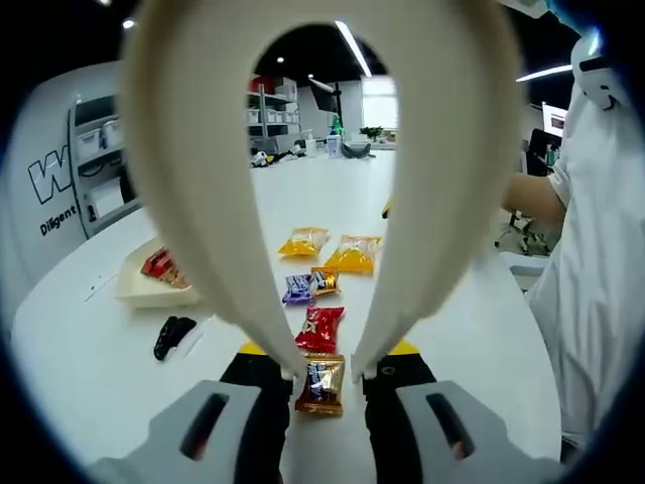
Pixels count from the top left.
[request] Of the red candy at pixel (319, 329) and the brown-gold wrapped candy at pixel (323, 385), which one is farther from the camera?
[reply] The farther one is the red candy.
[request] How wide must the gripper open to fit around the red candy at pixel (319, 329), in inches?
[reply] Maybe 1 inch.
